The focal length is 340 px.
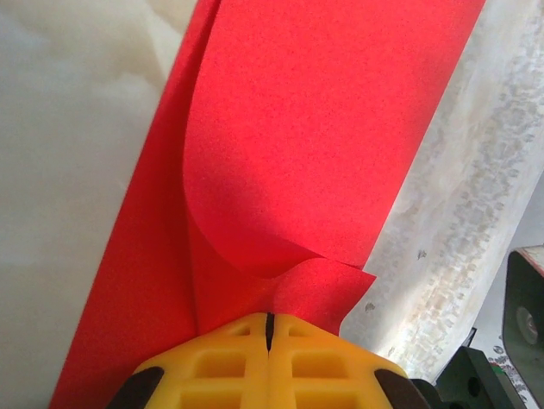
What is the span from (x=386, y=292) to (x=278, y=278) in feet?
0.312

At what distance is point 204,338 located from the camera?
7.5cm

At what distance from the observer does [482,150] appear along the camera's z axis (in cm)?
20.3

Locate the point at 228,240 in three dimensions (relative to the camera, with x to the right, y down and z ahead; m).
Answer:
(-0.009, 0.008, 0.074)

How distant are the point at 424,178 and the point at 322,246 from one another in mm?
72

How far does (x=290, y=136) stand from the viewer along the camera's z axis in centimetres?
7.7

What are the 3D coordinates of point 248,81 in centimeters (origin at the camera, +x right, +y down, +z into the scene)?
(-0.4, -2.3, 6.4)

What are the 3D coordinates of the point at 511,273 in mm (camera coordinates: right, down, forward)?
(68, 20, 97)

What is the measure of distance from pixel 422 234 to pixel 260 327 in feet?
0.408

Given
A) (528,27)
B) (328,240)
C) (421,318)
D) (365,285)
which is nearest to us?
(328,240)

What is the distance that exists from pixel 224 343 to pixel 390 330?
15.1 cm

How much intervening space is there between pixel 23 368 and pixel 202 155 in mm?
44

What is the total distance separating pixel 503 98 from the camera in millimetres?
197

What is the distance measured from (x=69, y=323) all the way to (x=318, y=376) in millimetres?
50

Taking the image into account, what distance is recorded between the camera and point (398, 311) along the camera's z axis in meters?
0.194

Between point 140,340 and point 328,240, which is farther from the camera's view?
point 328,240

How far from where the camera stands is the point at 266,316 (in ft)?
0.286

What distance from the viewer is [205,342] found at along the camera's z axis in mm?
73

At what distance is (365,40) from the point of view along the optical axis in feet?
0.277

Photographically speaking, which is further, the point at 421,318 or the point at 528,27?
the point at 421,318

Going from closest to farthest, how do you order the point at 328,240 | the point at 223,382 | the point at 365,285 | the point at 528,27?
the point at 223,382 → the point at 328,240 → the point at 365,285 → the point at 528,27

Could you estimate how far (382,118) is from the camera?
0.103 meters

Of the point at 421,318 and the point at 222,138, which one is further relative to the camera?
the point at 421,318
